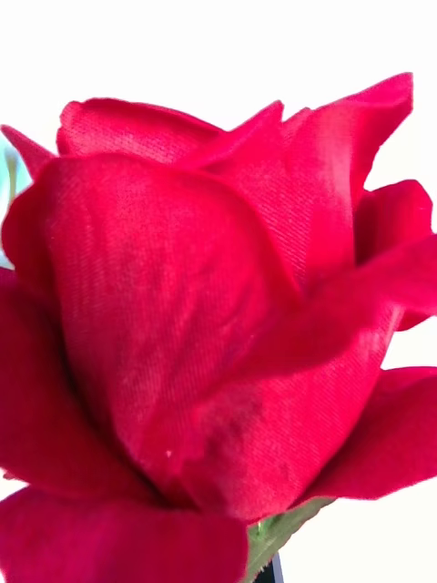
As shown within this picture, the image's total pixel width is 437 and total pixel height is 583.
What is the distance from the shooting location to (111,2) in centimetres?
15.8
